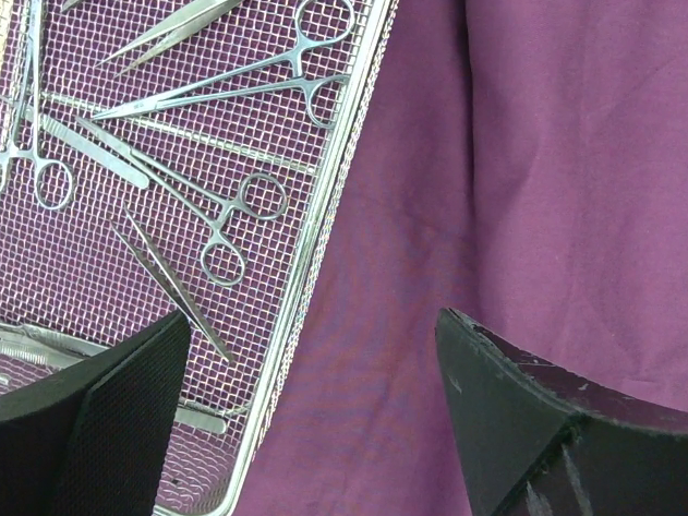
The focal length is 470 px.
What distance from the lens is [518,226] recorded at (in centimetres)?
22.7

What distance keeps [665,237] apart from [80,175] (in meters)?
0.323

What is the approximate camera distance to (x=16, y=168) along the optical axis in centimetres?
29.0

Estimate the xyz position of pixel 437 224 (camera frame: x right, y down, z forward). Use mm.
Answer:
(48, -18, 249)

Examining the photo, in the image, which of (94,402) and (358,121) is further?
(358,121)

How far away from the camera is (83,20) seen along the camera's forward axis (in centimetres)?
27.1

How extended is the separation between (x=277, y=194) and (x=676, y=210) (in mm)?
196

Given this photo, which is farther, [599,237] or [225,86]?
[225,86]

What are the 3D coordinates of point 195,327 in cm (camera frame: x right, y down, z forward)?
(-8.9, 4.2, 27.8)

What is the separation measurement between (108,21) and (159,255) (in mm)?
143

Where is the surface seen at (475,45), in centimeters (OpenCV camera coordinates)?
(6.2, -10.1, 22.7)

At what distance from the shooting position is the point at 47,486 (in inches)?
2.63

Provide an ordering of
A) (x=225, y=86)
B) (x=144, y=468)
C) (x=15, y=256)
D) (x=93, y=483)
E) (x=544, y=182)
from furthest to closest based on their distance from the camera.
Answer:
(x=15, y=256), (x=225, y=86), (x=544, y=182), (x=144, y=468), (x=93, y=483)

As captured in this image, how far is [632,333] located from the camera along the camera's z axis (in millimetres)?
238

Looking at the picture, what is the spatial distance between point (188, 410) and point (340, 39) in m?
0.230

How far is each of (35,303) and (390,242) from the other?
9.32 inches

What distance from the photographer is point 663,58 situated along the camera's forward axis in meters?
0.225

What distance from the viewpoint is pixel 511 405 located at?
0.094m

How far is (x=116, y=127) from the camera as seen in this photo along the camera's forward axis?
0.898 ft

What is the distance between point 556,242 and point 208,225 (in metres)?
0.182

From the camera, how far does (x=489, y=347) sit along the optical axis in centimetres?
11.1

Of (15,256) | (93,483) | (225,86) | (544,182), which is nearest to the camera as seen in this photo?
(93,483)
